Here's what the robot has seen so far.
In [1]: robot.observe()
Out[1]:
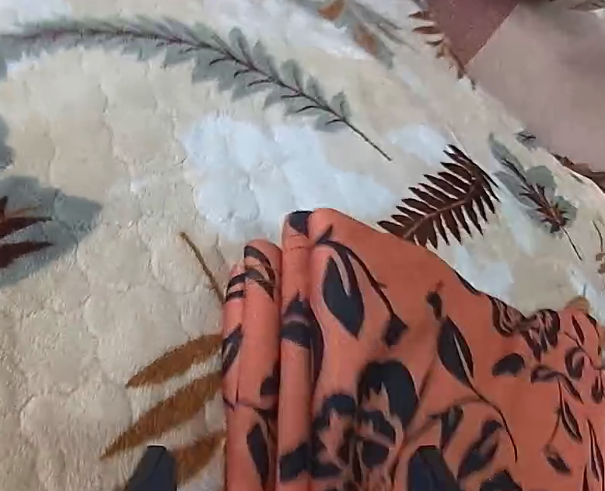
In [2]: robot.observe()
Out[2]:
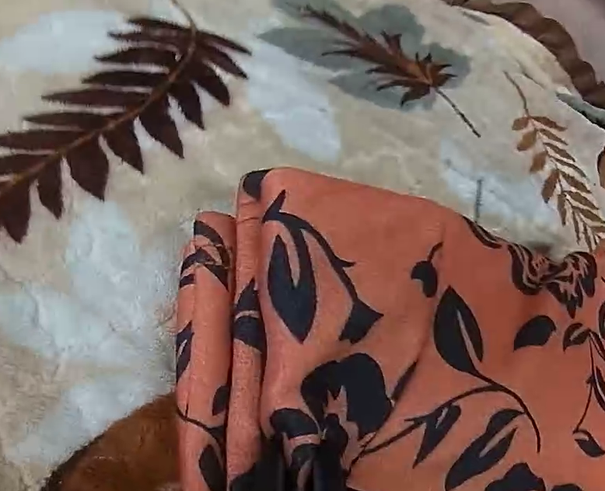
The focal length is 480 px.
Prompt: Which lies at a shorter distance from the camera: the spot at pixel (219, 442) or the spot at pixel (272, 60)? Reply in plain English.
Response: The spot at pixel (219, 442), it seems.

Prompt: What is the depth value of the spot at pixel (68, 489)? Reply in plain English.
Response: I'd say 9.8 centimeters.

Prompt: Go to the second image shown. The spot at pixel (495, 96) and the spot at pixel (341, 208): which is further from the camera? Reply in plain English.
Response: I'd go with the spot at pixel (495, 96).

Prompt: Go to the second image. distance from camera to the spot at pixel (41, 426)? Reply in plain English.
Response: About 10.2 centimeters from the camera.

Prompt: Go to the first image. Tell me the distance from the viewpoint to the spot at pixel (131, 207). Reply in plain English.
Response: It's 17.7 centimeters away.

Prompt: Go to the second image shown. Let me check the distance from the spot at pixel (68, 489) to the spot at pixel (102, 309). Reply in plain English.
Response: About 5.2 centimeters, straight-line.

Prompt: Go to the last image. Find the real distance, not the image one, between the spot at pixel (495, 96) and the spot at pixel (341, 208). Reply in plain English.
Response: roughly 25.6 centimeters

